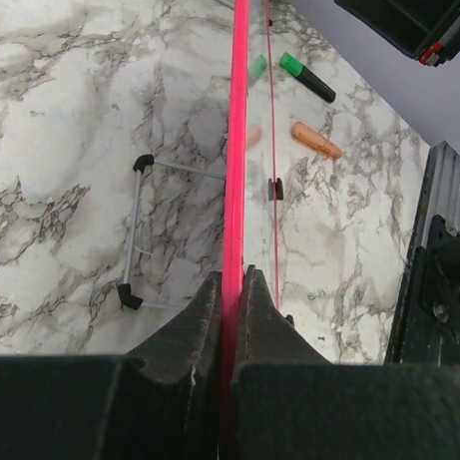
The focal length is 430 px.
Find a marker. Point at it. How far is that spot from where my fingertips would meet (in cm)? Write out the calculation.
Where the fingertips would meet: pixel (234, 280), depth: about 14.9 cm
Marker: pixel (290, 65), depth: about 64.6 cm
Forward = object depth - fingertip depth = 64.6 - 14.9 = 49.7 cm
Right of the fingertips: about 6.0 cm
Down from the fingertips: about -25.9 cm
Straight-line distance = sqrt(forward^2 + right^2 + down^2) = sqrt(49.7^2 + 6.0^2 + (-25.9)^2) = 56.4 cm
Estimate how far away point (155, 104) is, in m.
0.475
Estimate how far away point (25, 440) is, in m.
0.030
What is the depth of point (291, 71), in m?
0.649
